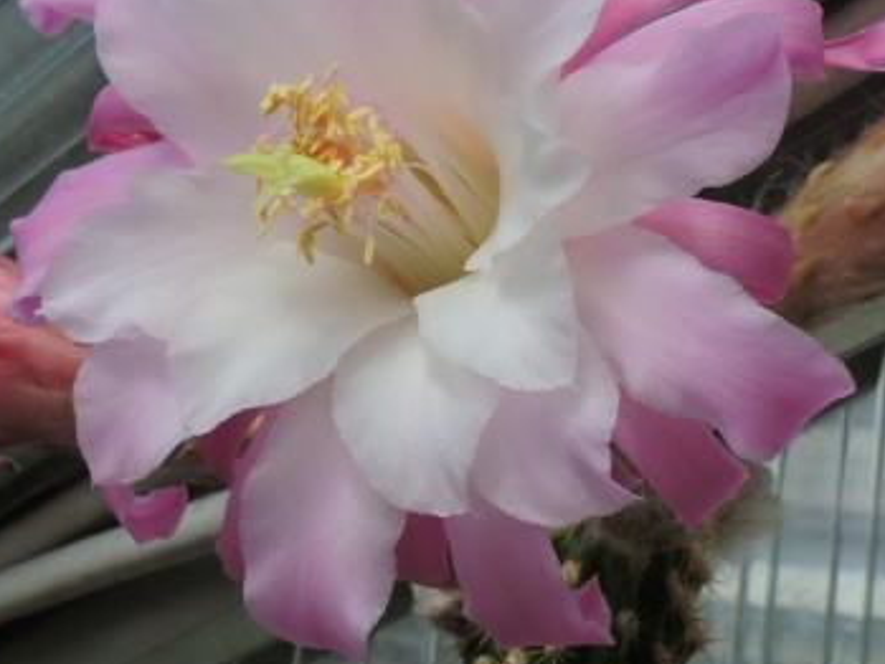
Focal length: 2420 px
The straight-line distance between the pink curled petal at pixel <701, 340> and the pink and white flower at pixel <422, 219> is five centimetres.
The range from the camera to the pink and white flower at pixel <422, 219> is thirty-one centimetres.
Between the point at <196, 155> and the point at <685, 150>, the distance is six centimetres.
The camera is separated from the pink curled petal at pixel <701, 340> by twenty-eight centimetres.
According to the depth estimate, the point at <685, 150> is twenty-eight centimetres from the camera.
